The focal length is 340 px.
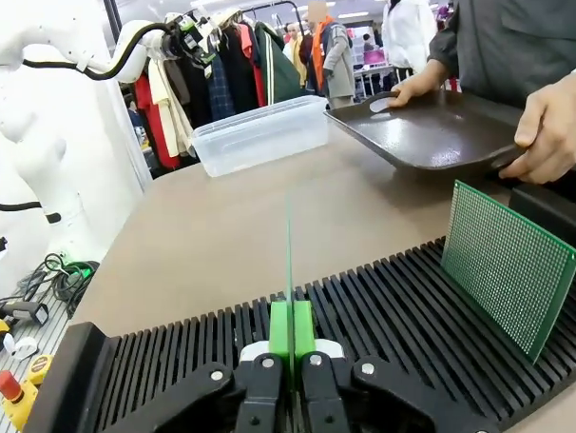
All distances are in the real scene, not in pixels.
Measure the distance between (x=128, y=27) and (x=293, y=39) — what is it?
3941mm

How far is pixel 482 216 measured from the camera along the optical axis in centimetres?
20.8

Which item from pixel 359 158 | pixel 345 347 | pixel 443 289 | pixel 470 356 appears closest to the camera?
pixel 470 356

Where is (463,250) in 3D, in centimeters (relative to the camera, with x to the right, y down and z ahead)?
(13.1, 2.5, 23.4)

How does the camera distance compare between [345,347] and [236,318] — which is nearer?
[345,347]

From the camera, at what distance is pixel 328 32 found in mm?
3043

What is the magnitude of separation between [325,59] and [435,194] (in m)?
3.13

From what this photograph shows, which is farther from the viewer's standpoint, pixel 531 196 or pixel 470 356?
pixel 531 196

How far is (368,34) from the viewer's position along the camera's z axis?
24.681 feet

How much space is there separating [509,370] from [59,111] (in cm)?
210.1

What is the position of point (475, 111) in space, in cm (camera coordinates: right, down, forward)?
(33.7, -19.0, 53.5)

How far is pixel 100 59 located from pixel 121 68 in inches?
4.49

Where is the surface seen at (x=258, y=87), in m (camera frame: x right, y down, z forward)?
(-0.168, -0.728, 1.839)

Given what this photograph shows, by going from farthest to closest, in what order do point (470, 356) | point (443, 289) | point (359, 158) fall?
point (359, 158) > point (443, 289) > point (470, 356)

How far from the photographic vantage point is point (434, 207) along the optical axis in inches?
14.79

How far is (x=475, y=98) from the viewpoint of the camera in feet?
1.77

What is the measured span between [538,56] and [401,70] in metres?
2.13

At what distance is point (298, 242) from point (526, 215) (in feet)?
0.81

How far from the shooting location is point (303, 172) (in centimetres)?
63.0

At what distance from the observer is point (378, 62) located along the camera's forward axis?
25.433 feet

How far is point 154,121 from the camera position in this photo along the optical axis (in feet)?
6.47

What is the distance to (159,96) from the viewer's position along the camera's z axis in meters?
1.77

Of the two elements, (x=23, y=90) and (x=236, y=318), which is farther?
(x=23, y=90)
